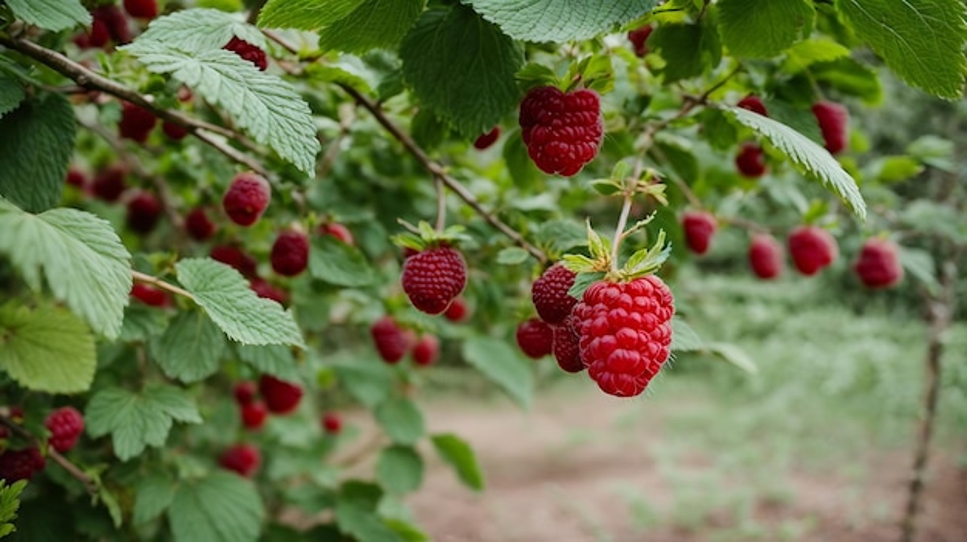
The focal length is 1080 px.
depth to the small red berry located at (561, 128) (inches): 10
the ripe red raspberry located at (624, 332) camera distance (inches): 8
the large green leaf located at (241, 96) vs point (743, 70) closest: large green leaf located at (241, 96)
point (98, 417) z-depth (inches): 12
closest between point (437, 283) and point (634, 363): point (634, 363)
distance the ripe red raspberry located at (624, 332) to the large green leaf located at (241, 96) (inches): 4
